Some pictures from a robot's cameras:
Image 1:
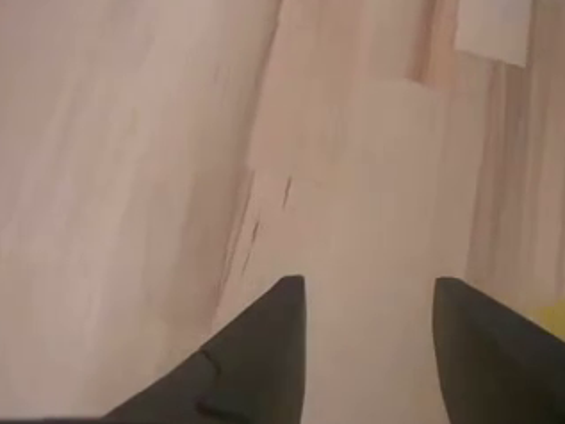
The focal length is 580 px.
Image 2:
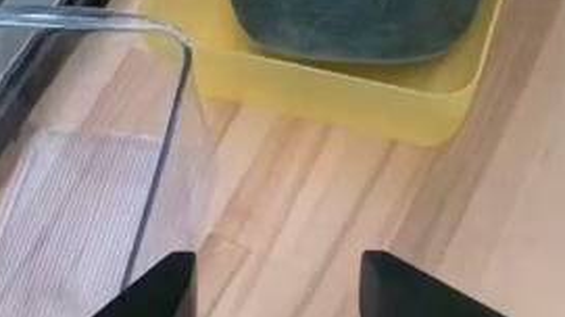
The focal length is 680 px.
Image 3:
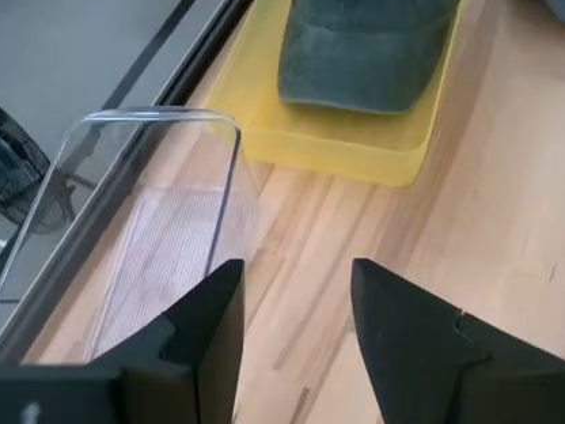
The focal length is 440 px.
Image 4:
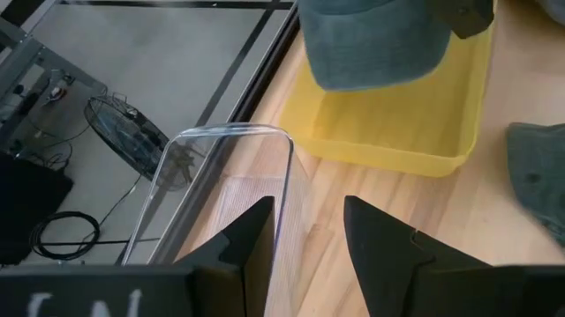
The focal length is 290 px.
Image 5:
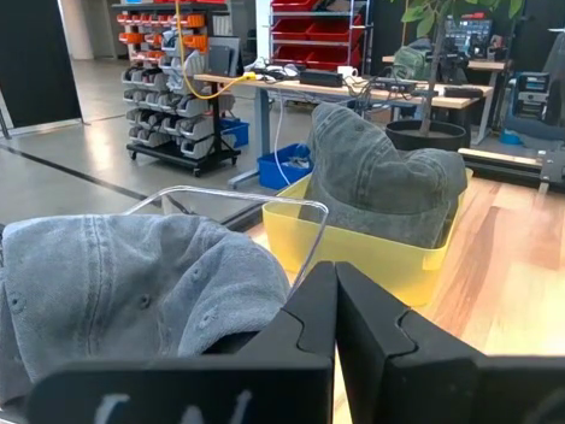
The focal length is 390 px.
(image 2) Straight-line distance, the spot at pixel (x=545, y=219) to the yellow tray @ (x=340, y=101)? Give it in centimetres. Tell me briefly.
Roughly 12.0 cm in a straight line.
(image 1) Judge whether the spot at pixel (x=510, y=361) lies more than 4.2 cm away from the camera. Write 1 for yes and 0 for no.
1
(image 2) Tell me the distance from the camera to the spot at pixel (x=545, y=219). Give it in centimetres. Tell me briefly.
The depth is 35.5 cm.
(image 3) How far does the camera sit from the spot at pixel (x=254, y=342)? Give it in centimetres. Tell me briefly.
34.8 cm.
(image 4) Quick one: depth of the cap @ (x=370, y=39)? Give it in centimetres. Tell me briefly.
The camera is 25.8 cm from the cap @ (x=370, y=39).
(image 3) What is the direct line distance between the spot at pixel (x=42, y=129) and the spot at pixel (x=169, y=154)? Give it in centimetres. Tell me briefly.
They're about 164.9 cm apart.
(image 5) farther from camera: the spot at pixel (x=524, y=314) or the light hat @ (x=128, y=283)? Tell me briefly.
Looks like the spot at pixel (x=524, y=314).
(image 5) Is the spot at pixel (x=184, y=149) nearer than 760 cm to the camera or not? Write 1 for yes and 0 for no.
1
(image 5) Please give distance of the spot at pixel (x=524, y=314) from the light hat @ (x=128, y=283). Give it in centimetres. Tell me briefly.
About 33.5 cm apart.
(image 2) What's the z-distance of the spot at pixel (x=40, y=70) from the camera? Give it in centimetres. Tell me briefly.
Roughly 43.8 cm from the viewpoint.
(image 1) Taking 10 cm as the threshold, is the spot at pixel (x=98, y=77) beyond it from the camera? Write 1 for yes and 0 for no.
1
